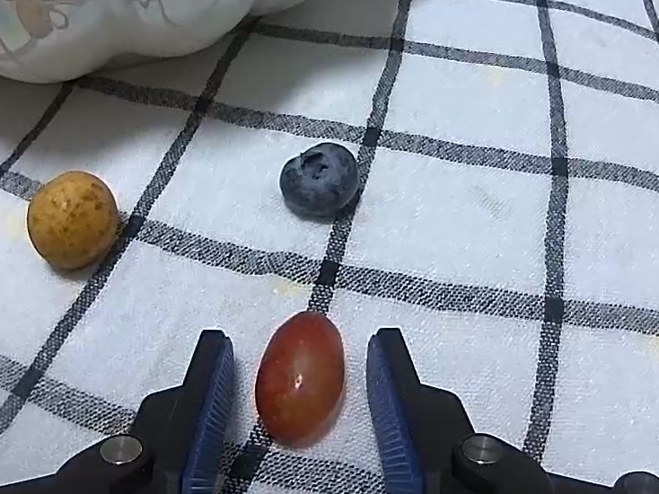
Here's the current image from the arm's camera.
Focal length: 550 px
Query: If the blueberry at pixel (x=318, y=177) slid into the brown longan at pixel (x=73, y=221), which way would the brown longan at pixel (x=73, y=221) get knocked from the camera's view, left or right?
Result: Left.
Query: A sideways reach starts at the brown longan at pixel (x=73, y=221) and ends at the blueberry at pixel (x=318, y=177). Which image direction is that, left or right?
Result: Right.
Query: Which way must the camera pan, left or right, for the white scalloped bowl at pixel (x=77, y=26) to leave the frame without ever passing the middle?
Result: Right.
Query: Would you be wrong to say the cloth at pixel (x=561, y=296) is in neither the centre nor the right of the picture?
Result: Yes.
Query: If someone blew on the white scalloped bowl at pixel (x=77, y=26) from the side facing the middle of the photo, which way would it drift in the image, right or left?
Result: Left.
